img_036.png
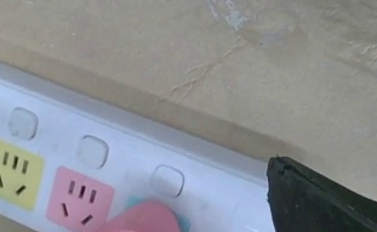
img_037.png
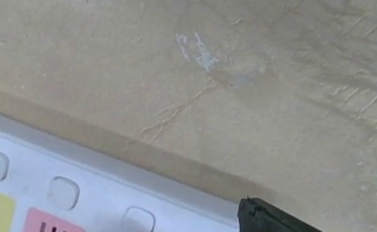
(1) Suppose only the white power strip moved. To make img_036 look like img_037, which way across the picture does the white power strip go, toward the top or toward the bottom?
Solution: toward the bottom
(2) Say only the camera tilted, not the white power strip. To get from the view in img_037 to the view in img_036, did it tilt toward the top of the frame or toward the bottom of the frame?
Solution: toward the bottom of the frame
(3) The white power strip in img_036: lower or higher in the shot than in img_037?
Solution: higher
